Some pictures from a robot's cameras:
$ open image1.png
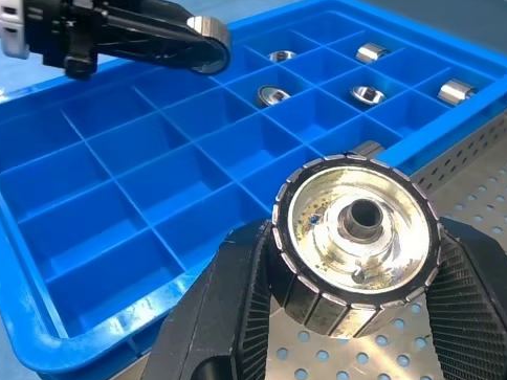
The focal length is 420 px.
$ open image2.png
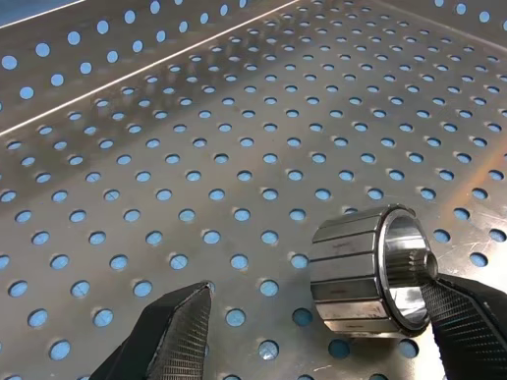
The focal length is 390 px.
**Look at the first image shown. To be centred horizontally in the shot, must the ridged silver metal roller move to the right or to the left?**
left

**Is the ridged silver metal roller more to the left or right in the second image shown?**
right

